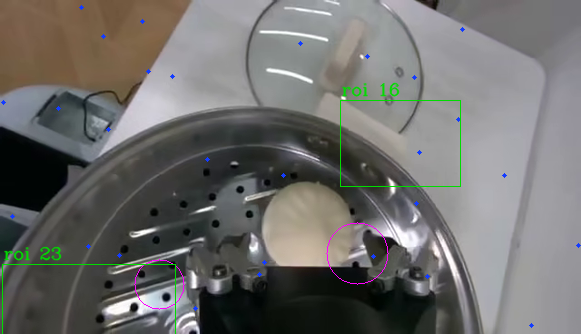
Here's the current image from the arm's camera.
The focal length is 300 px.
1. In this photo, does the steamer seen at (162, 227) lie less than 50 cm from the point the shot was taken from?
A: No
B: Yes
B
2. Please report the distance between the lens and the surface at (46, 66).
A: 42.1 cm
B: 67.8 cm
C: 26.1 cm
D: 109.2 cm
D
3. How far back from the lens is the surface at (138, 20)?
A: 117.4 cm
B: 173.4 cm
A
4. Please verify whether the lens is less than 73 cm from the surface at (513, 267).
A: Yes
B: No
A
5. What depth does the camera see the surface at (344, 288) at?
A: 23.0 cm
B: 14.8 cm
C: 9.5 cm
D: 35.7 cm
B
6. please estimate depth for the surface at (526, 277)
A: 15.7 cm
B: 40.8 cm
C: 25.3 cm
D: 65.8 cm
B
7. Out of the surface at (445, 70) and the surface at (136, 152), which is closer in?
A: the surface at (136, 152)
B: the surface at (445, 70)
A
